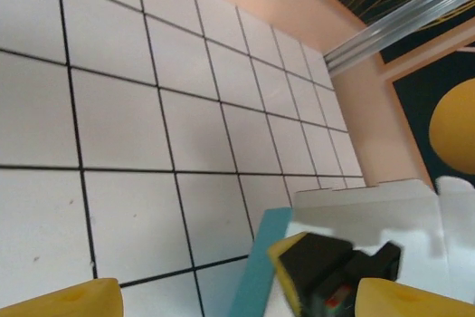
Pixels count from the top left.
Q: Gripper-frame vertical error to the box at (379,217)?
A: Down by 129 mm
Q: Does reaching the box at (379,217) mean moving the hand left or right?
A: Right
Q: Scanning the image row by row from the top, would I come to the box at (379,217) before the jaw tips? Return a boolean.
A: True
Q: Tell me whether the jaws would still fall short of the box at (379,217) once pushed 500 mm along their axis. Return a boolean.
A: False
